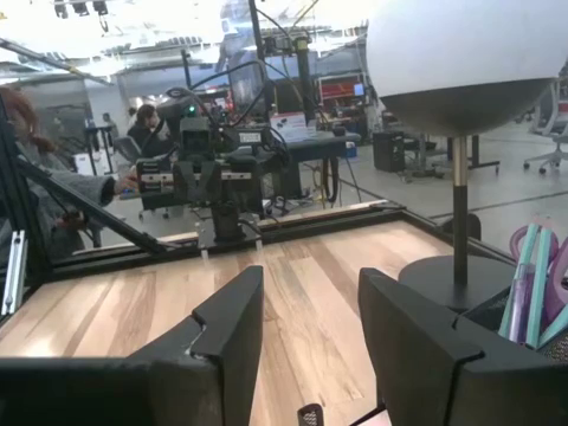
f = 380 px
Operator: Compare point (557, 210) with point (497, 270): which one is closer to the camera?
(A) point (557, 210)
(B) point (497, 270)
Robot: (B)
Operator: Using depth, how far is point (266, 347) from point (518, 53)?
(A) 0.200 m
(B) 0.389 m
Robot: (B)
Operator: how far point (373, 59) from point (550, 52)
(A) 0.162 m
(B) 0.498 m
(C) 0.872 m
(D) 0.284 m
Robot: (A)
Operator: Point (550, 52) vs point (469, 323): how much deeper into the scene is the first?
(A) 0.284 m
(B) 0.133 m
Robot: (A)
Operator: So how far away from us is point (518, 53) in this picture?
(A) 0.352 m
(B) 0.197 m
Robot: (A)
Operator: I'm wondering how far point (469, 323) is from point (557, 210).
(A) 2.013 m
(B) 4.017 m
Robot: (B)
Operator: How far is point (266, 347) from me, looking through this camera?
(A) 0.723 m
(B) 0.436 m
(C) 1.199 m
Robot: (B)
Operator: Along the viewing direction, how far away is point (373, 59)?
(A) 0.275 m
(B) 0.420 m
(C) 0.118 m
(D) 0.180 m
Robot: (B)
